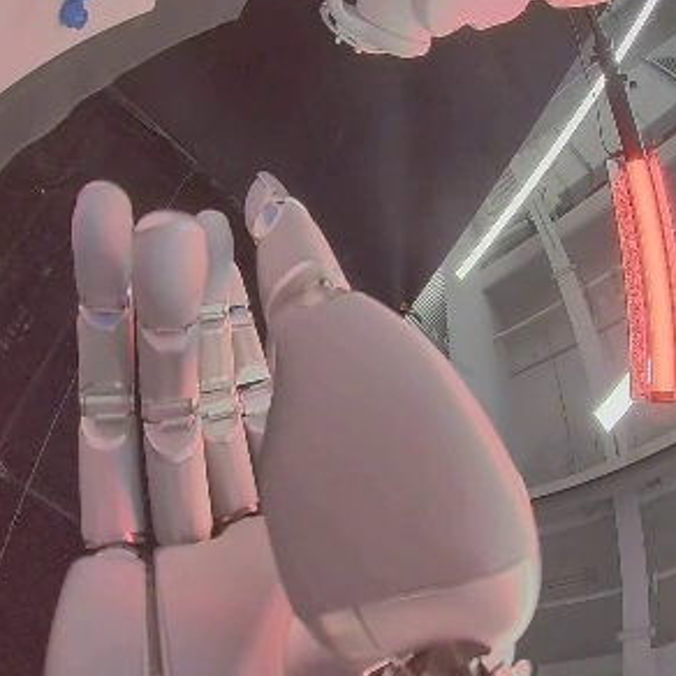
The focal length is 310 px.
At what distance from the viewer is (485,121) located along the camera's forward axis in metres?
1.084

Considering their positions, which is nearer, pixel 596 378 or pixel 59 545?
pixel 59 545

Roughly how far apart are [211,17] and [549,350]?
2.979m

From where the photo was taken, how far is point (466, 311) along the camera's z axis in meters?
2.601

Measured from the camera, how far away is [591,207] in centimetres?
227.3

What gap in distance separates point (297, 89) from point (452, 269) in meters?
2.116

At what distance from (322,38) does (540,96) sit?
967mm

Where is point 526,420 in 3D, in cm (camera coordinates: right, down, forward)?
(163.3, 57.4, 241.2)

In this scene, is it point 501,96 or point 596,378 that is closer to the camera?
point 501,96

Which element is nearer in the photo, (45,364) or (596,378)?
(45,364)

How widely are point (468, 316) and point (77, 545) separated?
2.769 m

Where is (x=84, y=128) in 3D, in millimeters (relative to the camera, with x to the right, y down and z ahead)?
(-812, -541, 710)

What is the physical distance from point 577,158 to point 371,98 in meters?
3.085

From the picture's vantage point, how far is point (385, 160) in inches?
44.03

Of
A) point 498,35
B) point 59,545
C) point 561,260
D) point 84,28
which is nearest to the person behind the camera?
point 84,28

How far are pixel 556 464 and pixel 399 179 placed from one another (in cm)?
220.4

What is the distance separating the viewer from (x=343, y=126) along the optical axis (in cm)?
101.4

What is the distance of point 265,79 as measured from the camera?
87.1 centimetres

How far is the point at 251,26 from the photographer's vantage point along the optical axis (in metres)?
0.761

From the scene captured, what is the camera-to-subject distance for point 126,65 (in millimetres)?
309

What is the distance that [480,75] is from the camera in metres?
0.975

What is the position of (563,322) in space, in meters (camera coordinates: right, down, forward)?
(2.013, -0.090, 2.388)

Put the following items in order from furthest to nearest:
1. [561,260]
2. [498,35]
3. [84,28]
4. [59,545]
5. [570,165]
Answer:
[570,165]
[561,260]
[498,35]
[59,545]
[84,28]
